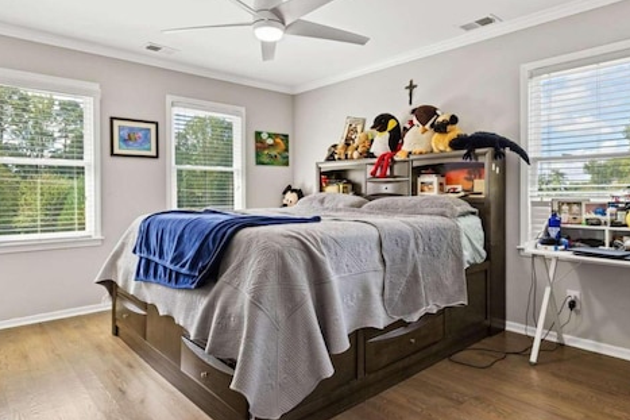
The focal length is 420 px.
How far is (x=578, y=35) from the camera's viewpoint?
9.94 ft

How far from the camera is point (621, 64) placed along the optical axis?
9.36 ft

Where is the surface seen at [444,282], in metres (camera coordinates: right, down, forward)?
(0.85, 0.48, 2.75)

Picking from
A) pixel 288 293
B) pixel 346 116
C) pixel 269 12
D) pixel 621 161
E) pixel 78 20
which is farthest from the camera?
pixel 346 116

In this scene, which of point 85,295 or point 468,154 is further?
point 85,295

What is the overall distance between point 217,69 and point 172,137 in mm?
948

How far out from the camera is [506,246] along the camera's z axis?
137 inches

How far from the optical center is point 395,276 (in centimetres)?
243

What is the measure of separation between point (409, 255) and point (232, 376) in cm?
119

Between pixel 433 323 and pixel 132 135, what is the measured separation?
339 centimetres

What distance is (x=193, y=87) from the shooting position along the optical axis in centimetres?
470

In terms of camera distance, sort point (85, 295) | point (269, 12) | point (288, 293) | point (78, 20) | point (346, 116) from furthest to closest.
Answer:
point (346, 116) > point (85, 295) > point (78, 20) > point (269, 12) > point (288, 293)

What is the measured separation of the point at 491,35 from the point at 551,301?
223 cm

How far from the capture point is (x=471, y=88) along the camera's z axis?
3670 mm

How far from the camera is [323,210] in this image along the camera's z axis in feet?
12.3

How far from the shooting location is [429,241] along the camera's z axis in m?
2.68

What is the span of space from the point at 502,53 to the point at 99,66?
147 inches

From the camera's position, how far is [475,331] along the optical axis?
10.6 ft

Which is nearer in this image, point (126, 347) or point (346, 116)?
point (126, 347)

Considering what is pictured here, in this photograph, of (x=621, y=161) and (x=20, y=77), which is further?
(x=20, y=77)

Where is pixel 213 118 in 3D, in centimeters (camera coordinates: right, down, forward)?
(-119, -109, 491)

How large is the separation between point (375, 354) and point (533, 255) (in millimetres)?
1579

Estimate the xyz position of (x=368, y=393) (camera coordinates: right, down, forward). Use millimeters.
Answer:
(306, 1028, 2383)
